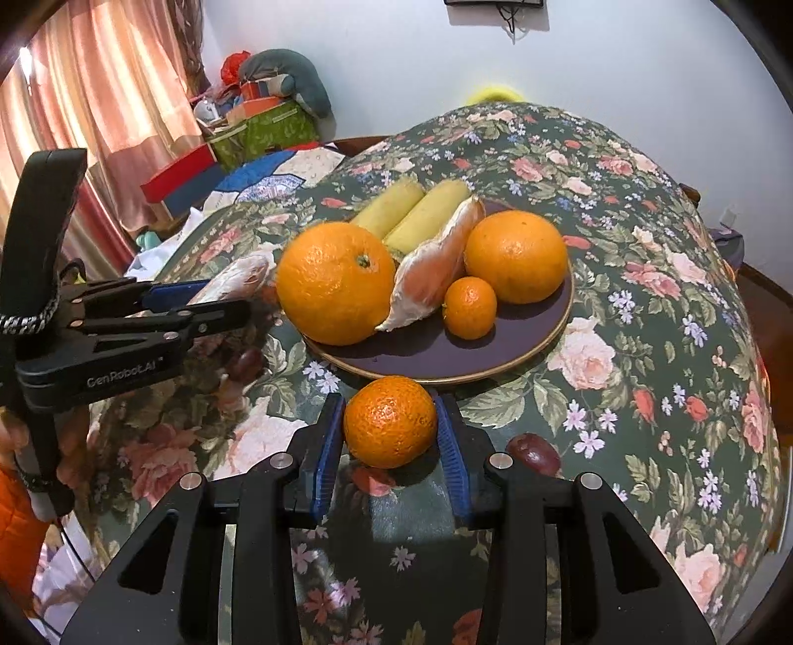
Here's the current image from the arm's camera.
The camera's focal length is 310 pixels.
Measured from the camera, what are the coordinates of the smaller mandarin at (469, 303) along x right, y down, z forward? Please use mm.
(41, -13, 152)
